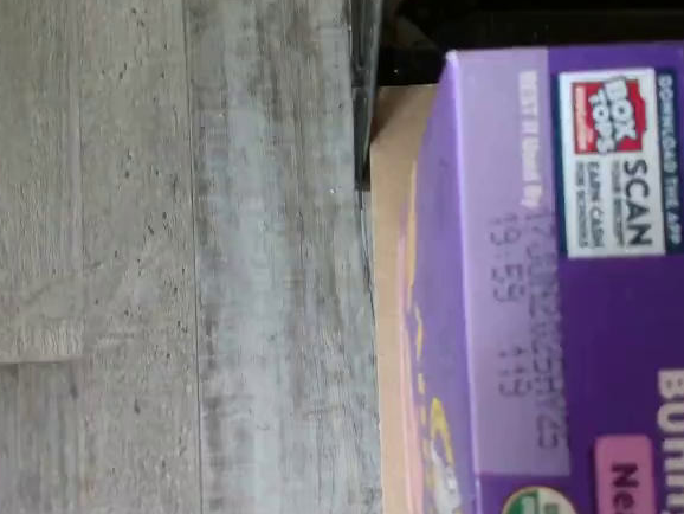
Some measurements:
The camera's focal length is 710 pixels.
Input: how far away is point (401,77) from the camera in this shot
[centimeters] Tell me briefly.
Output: The depth of point (401,77) is 29.5 centimeters.
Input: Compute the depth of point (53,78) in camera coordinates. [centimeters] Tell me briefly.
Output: Point (53,78) appears at a camera distance of 37.5 centimeters.
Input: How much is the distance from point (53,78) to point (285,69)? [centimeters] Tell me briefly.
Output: Between point (53,78) and point (285,69), the distance is 12.0 centimeters.
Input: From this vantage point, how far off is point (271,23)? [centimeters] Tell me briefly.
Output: From where the picture was taken, point (271,23) is about 37.9 centimeters away.
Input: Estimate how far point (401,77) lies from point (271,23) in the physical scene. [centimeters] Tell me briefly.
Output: Taking depth into account, point (271,23) and point (401,77) are 11.5 centimeters apart.
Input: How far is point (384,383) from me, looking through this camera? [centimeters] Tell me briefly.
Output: From the lens, point (384,383) is about 29.6 centimeters away.
